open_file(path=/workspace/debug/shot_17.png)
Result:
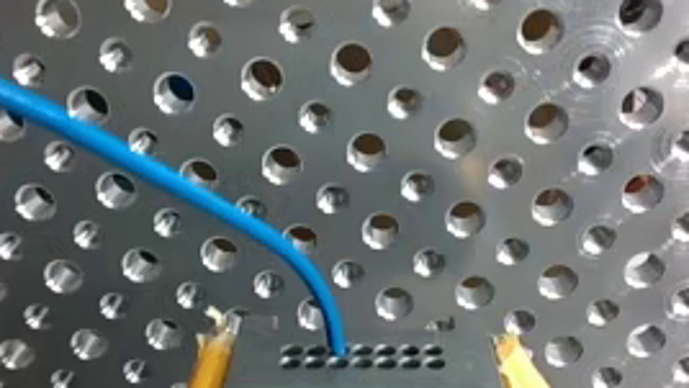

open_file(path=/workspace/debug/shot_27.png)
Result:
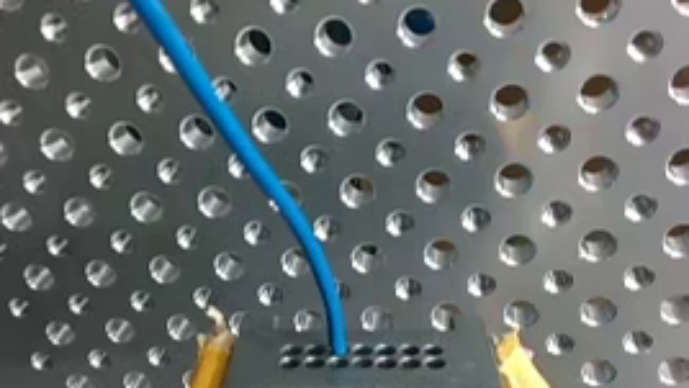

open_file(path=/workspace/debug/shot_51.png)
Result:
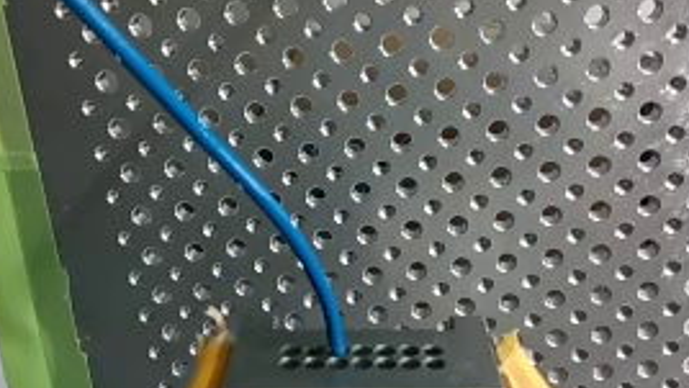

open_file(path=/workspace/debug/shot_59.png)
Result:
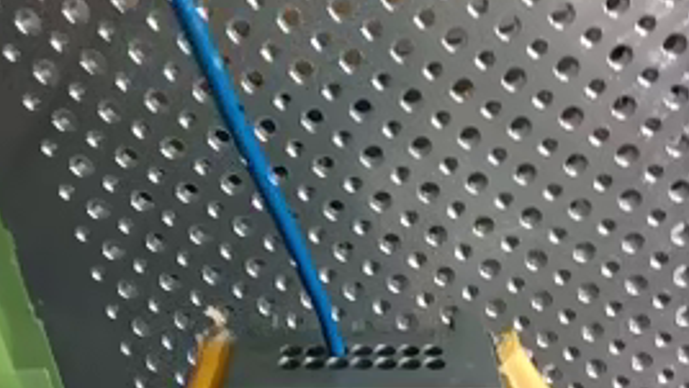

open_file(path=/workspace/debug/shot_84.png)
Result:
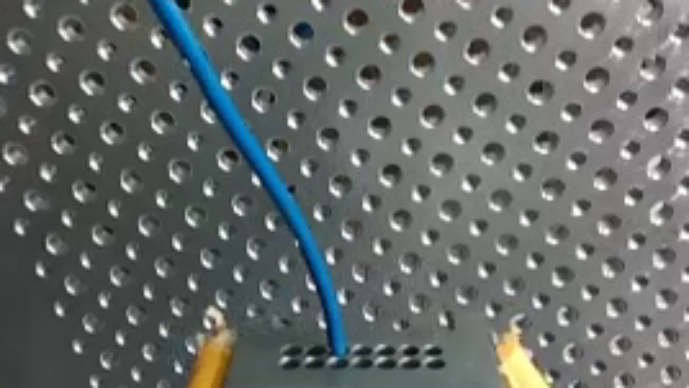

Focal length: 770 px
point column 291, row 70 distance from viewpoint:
28.9 cm
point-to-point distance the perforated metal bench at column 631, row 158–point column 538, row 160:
3.5 cm
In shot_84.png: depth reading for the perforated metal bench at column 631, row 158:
29.9 cm
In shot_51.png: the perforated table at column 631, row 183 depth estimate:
33.0 cm
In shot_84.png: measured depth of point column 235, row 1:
28.2 cm
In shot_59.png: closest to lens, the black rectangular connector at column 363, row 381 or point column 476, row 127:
the black rectangular connector at column 363, row 381
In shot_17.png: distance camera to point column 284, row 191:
18.2 cm
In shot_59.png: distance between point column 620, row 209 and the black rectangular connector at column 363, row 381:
24.1 cm
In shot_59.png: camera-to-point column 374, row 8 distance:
30.0 cm
